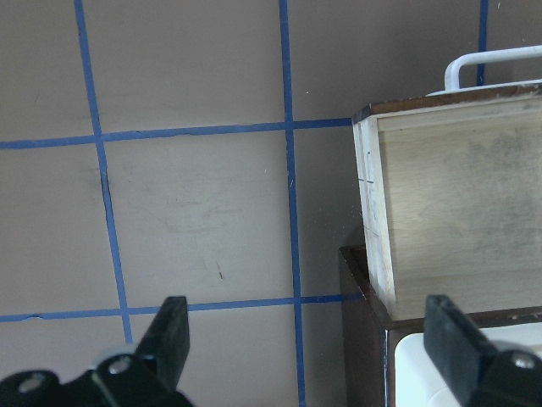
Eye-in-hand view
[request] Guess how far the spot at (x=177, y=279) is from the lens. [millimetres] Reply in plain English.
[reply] The spot at (x=177, y=279) sits 536 millimetres from the camera.
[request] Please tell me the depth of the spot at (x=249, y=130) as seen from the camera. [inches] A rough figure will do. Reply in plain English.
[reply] The depth of the spot at (x=249, y=130) is 20 inches.
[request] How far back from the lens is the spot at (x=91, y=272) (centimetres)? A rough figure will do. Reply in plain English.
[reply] The depth of the spot at (x=91, y=272) is 53 centimetres.
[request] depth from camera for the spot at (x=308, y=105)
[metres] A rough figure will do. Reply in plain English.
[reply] The z-distance from the camera to the spot at (x=308, y=105) is 0.49 metres.
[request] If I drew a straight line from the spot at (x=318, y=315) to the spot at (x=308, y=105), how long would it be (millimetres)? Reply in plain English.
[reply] The estimated distance from the spot at (x=308, y=105) to the spot at (x=318, y=315) is 282 millimetres.
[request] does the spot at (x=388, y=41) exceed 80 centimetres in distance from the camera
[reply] no
